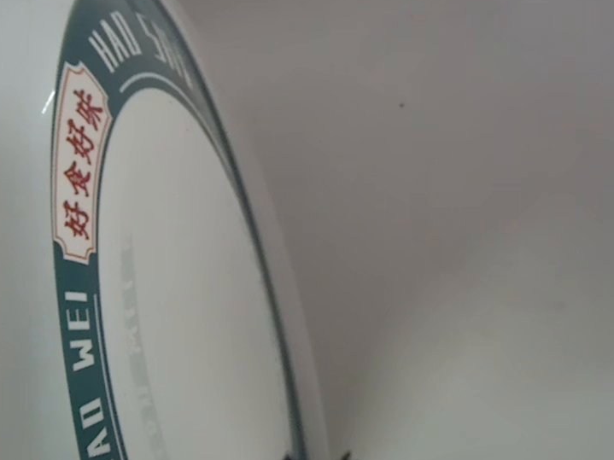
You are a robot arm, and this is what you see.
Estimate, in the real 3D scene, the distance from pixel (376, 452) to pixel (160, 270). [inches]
3.3
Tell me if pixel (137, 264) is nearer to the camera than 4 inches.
No.
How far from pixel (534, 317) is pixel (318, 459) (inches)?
2.5
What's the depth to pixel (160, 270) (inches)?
7.3
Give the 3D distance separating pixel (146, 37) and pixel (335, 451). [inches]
4.3
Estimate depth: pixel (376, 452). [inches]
5.8
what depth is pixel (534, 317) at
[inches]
4.9
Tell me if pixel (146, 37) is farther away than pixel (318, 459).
Yes.
